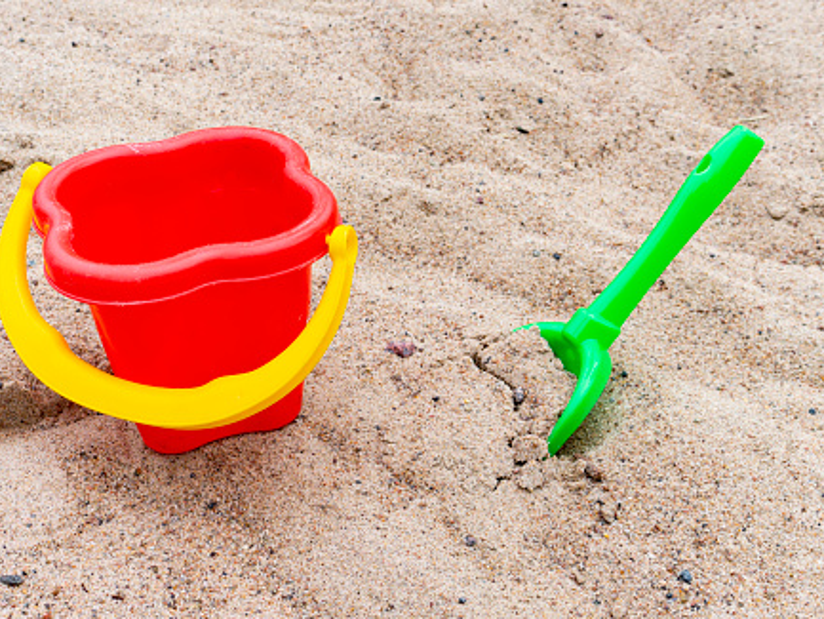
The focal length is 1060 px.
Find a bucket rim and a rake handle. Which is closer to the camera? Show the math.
Bucket rim: pixel (185, 261), depth ≈ 47.2 cm
Rake handle: pixel (678, 223), depth ≈ 57.2 cm
Compare the depths: 47.2 < 57.2
Answer: bucket rim
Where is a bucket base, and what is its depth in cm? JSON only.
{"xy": [225, 431], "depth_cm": 56.4}
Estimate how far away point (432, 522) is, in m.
0.531
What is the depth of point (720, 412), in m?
0.581
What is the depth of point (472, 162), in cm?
75.0
